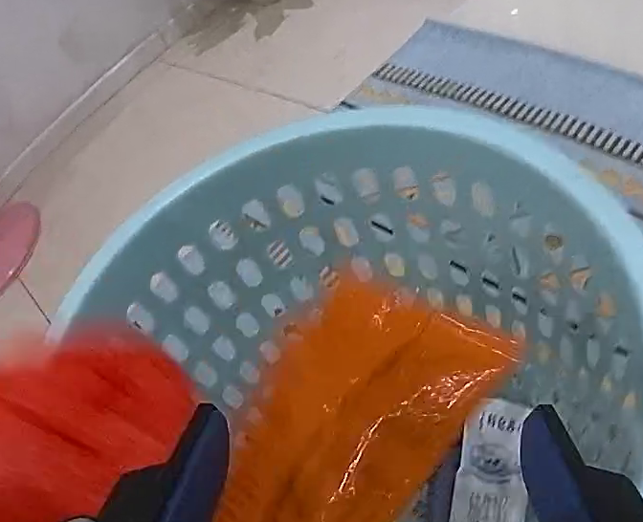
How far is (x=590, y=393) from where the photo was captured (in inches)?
8.68

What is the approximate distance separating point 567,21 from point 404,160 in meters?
0.530

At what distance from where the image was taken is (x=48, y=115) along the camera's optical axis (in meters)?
1.657

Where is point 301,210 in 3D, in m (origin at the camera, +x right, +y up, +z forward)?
(-0.010, 0.025, 0.298)

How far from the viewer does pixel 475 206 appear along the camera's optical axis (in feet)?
0.839

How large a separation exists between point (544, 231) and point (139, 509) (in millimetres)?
190

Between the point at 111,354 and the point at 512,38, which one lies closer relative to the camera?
the point at 111,354

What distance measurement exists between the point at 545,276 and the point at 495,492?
127 mm

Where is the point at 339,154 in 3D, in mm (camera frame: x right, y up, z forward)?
(8, 50, 271)

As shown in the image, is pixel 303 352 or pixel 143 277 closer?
pixel 303 352

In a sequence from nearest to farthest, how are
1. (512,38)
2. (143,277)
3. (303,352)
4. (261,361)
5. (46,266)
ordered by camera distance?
(303,352)
(143,277)
(261,361)
(512,38)
(46,266)

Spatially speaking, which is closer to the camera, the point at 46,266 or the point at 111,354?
the point at 111,354

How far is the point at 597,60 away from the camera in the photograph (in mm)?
586

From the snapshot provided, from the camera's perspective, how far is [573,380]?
0.244m

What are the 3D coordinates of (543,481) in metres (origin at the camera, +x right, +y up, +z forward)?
(0.041, -0.041, 0.099)

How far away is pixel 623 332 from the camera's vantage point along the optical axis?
7.06 inches

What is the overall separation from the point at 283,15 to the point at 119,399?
1.696 metres

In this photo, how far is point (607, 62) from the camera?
579 mm

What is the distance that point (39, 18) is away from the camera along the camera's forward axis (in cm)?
149.7

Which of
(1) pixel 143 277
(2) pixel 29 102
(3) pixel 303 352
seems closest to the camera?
(3) pixel 303 352

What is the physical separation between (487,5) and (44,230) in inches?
49.55

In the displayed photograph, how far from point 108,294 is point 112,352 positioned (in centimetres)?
7.7

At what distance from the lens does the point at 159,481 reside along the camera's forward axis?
0.092 meters
